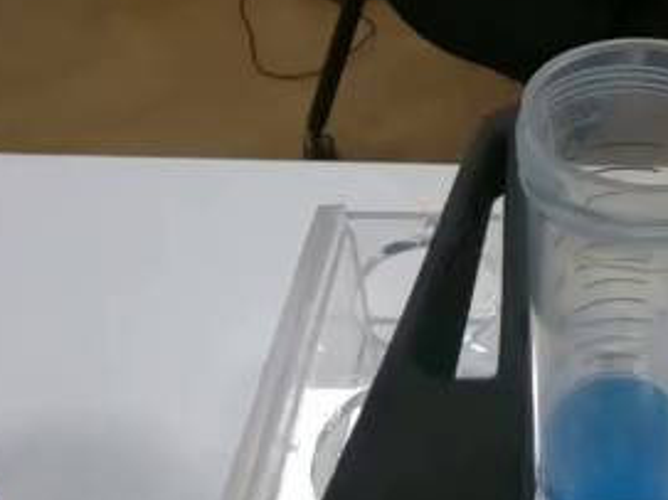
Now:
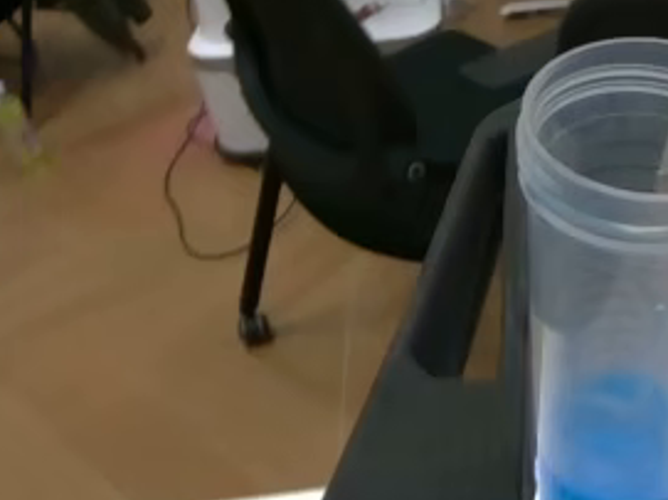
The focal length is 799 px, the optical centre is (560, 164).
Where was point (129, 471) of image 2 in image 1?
hidden
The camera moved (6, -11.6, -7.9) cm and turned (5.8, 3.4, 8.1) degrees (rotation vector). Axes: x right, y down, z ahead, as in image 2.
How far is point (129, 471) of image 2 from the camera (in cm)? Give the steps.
Match in image 1: hidden, so can't triangulate
Depth by eye ≈ 118.7 cm
